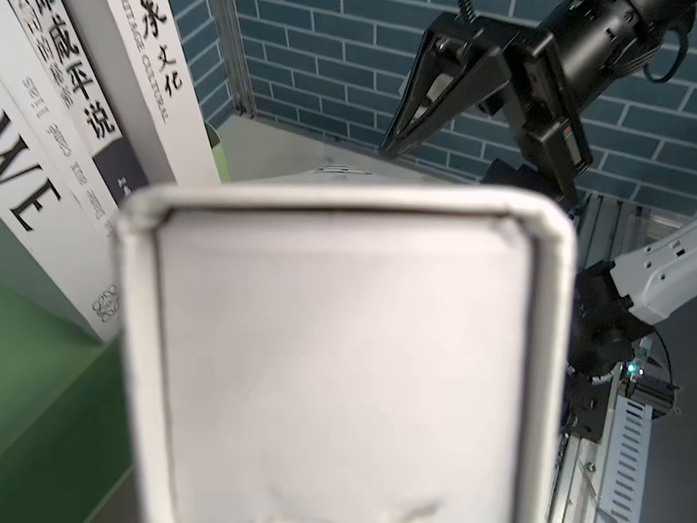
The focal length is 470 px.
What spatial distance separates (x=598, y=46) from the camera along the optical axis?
0.262 m

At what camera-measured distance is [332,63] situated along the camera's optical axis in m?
0.879

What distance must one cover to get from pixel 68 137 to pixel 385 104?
681 millimetres

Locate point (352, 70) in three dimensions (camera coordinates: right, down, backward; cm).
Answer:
(0.4, -32.8, -87.4)

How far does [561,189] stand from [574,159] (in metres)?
0.018

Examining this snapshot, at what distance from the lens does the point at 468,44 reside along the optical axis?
0.249 metres

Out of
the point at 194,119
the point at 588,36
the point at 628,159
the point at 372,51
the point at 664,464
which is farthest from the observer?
the point at 372,51

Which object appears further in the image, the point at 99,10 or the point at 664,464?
the point at 664,464

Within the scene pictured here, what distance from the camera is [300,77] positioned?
94.2 centimetres

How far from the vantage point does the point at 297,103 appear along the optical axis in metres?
0.993

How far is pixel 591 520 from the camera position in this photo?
531 mm

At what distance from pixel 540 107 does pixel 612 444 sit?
1.524ft

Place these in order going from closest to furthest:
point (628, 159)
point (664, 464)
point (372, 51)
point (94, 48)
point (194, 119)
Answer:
1. point (94, 48)
2. point (194, 119)
3. point (664, 464)
4. point (628, 159)
5. point (372, 51)

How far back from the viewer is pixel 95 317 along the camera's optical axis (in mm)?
335

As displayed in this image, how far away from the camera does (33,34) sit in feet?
0.870

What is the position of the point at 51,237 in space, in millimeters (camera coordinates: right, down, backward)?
(-185, -14, -288)

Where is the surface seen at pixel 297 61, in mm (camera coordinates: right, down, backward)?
(-102, -363, -918)

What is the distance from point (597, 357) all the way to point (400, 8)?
1.831ft

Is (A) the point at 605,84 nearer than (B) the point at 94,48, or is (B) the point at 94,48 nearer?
(A) the point at 605,84

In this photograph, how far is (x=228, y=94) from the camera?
102.7 centimetres

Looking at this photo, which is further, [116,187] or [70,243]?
[116,187]

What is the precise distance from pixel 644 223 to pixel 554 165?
0.609 meters

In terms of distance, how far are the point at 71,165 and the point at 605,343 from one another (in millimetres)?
530
